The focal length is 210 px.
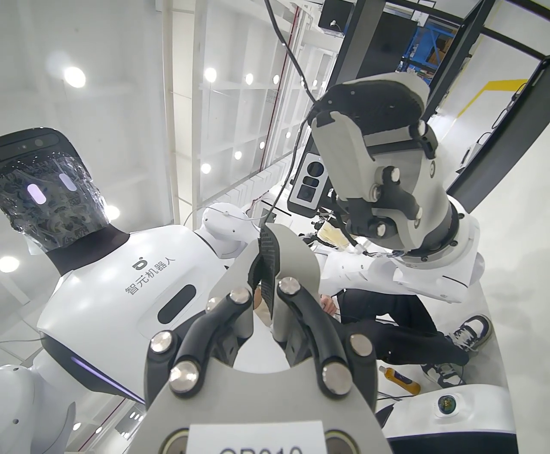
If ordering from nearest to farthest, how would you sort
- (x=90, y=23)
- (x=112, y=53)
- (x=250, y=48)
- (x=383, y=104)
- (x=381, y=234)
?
(x=383, y=104) < (x=381, y=234) < (x=90, y=23) < (x=112, y=53) < (x=250, y=48)

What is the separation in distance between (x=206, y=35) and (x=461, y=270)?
11.601 feet

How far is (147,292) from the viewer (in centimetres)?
27.4

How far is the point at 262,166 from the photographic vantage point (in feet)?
16.62

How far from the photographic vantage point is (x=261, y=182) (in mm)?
4880

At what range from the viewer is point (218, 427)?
0.146 feet

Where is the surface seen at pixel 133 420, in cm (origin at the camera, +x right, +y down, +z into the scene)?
(-254.5, 376.1, 352.6)

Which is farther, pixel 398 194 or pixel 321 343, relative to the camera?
pixel 398 194

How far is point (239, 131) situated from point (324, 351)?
4313mm

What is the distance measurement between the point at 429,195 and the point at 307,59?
5.17 m

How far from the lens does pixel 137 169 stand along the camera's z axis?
3037mm

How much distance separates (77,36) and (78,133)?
3.293 feet

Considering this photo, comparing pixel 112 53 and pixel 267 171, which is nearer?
pixel 112 53

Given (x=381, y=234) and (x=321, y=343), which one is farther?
(x=381, y=234)

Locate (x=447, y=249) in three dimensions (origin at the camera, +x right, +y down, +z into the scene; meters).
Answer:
(0.157, 0.027, 0.176)

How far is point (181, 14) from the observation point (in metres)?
2.18

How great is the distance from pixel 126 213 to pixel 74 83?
5.969ft

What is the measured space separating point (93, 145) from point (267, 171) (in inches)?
128.14

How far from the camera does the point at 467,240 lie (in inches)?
7.23

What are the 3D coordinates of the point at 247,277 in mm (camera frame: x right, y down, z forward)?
(-11, 27, 98)

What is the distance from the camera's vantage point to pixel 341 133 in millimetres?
96

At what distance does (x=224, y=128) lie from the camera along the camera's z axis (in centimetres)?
363.7

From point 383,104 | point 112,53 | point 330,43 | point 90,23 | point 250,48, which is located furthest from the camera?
point 330,43
